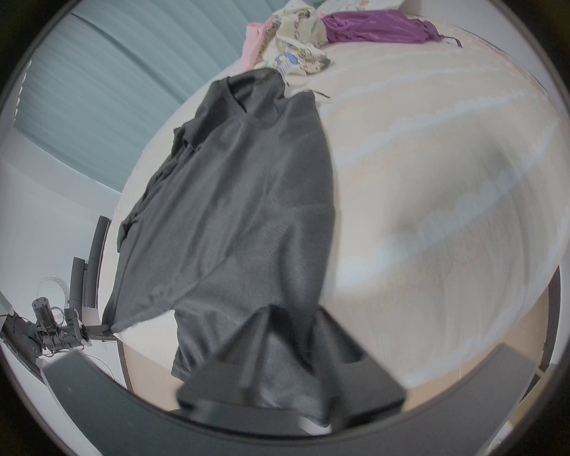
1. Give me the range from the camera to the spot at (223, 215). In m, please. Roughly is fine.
0.18 meters, roughly.
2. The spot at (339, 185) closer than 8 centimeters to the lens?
no
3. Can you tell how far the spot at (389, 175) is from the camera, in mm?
It's 86 millimeters away.
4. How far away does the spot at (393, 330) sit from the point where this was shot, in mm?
Approximately 60 millimeters.
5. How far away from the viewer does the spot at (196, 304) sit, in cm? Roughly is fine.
Its depth is about 15 centimeters.
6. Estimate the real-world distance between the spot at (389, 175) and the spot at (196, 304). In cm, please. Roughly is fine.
Roughly 22 centimeters.
